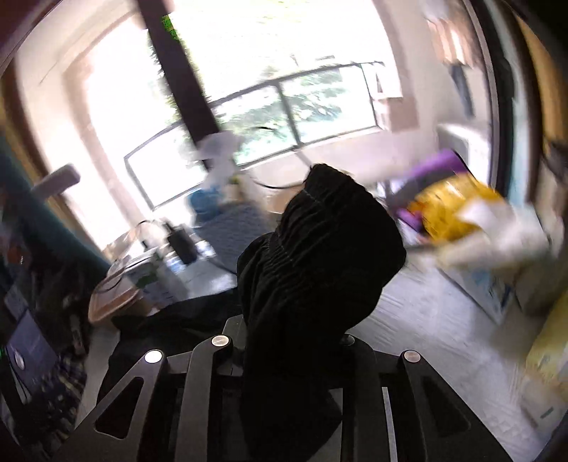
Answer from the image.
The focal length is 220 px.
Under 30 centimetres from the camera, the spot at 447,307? Yes.
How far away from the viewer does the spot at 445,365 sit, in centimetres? Close to 13.9 centimetres.
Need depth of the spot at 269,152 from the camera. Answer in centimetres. Roughly 182.3 centimetres.
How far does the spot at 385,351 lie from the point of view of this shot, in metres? 0.181 metres or so.
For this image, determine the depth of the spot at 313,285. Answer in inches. The spot at 313,285 sits about 2.7 inches away.
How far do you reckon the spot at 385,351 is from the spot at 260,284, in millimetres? Looks like 174 millimetres.
